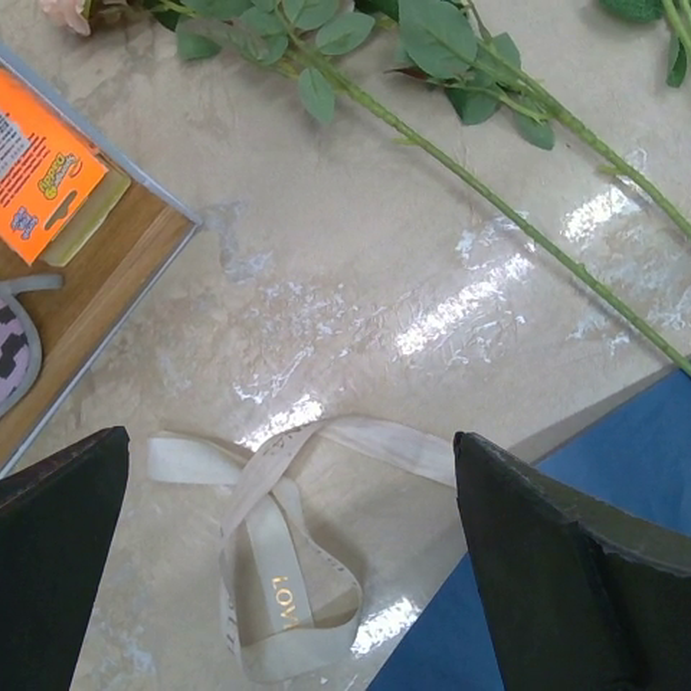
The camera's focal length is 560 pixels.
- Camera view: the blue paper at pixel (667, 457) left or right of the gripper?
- right
